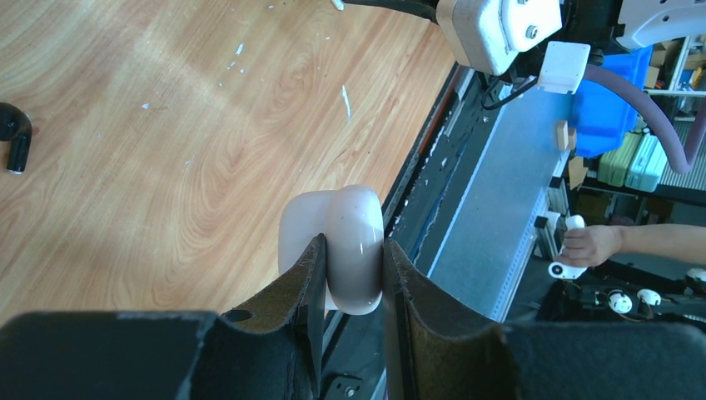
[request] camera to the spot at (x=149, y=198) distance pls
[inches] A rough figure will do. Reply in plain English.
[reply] In this image, the depth of the spot at (x=149, y=198) is roughly 8 in.
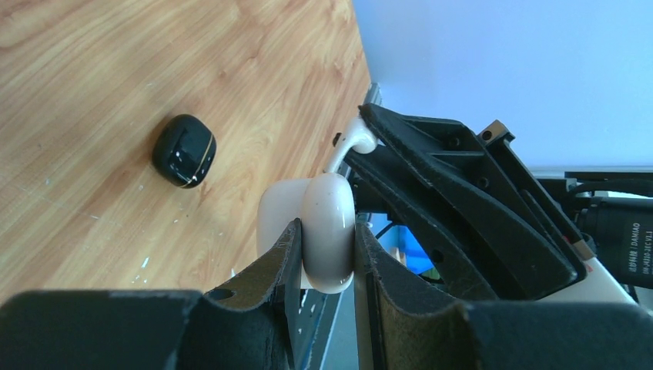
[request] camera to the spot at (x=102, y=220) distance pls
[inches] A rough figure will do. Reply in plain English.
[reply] In this image, the depth of the spot at (x=102, y=220) is roughly 8 in.
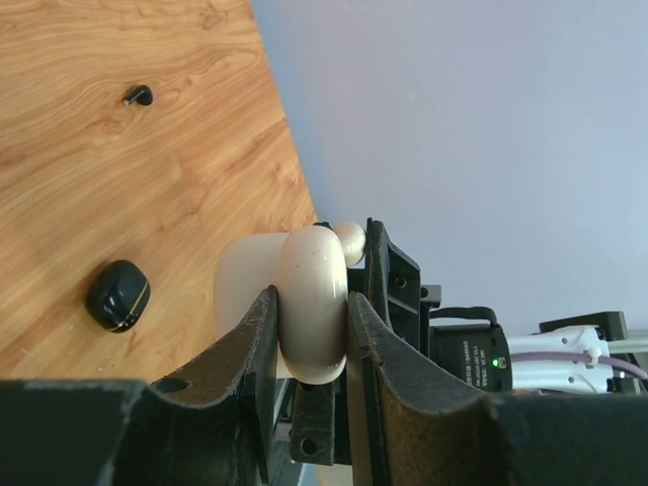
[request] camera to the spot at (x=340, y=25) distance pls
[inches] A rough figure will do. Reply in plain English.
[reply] In this image, the depth of the spot at (x=340, y=25) is roughly 28 in.
